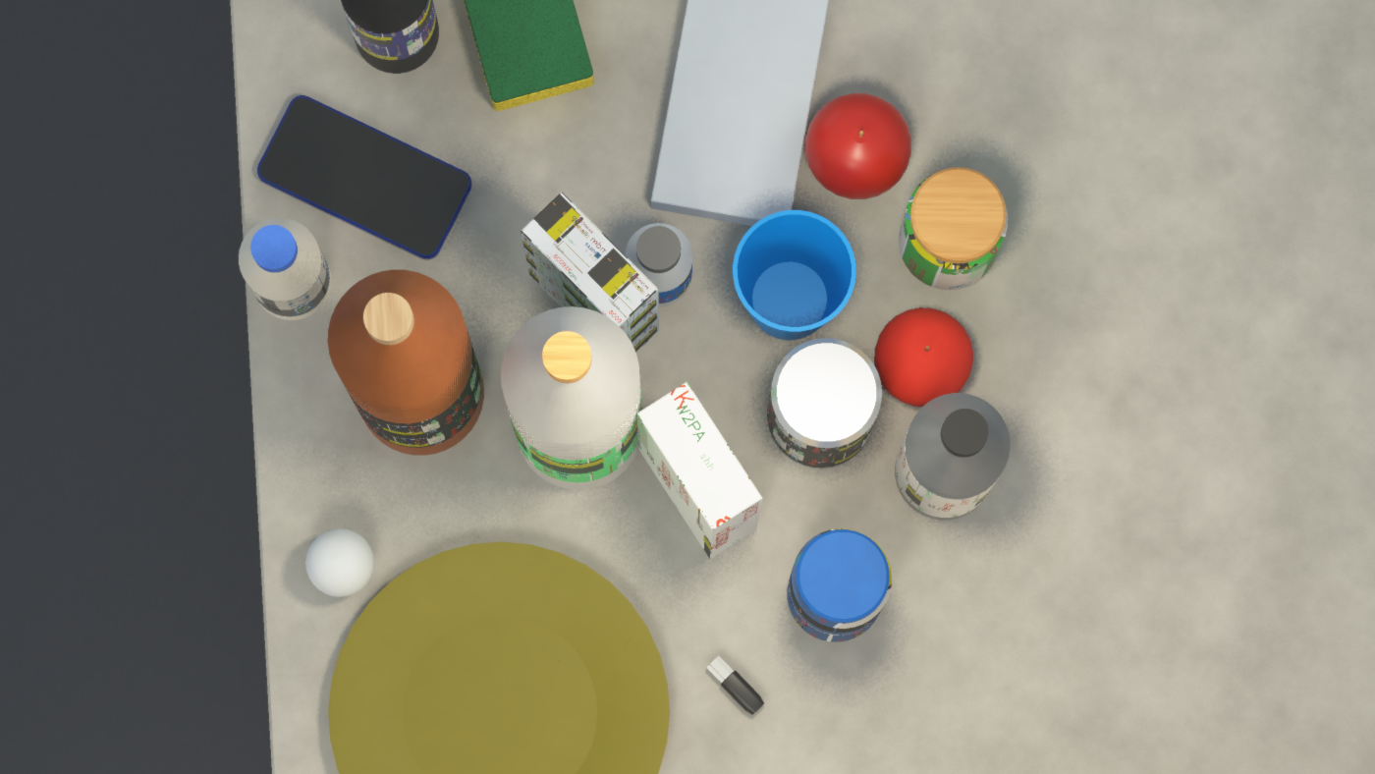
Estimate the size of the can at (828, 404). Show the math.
True size ~ 7.3 cm
Opposite edges: (770, 391), (877, 415)
Size in the image = sqrt((877 - 770)**2 + (415 - 391)**2) = 110 px
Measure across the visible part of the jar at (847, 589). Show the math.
True size ~ 6.4 cm
Opposite edges: (794, 563), (882, 607)
Size in the image = sqrt((882 - 794)**2 + (607 - 563)**2) = 98 px
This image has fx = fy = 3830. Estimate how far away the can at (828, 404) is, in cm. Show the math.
Depth = focal length * true size / size in the image = 3830 * 7.3 / 110 = 254.2 cm
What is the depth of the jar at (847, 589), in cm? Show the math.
Depth = focal length * true size / size in the image = 3830 * 6.4 / 98 = 250.1 cm
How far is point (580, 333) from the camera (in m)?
2.380
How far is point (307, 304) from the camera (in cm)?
262.5
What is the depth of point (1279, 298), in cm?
266.6
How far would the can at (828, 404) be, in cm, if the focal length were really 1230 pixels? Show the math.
Depth = focal length * true size / size in the image = 1230 * 7.3 / 110 = 81.6 cm
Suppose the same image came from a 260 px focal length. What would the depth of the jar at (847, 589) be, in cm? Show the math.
Depth = focal length * true size / size in the image = 260 * 6.4 / 98 = 17.0 cm
